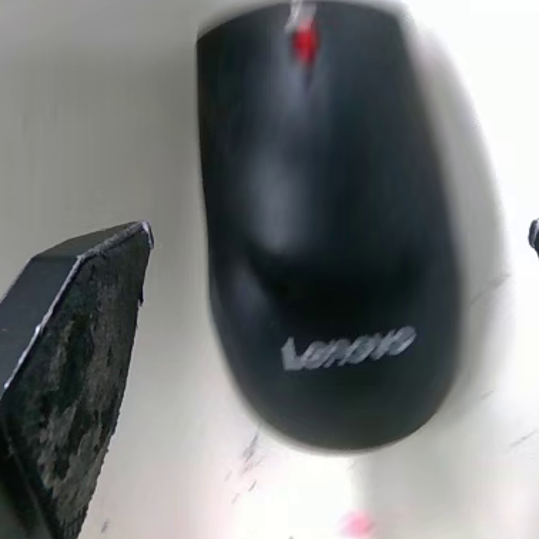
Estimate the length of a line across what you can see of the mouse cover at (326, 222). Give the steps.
Physical size ≈ 6.0 cm
Edge pixels: (206, 233), (453, 211)
Size in the image = sqrt((453 - 206)^2 + (233 - 211)^2) = 248 px
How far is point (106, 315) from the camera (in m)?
0.08
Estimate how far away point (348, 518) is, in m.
0.13
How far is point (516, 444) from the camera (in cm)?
12.8
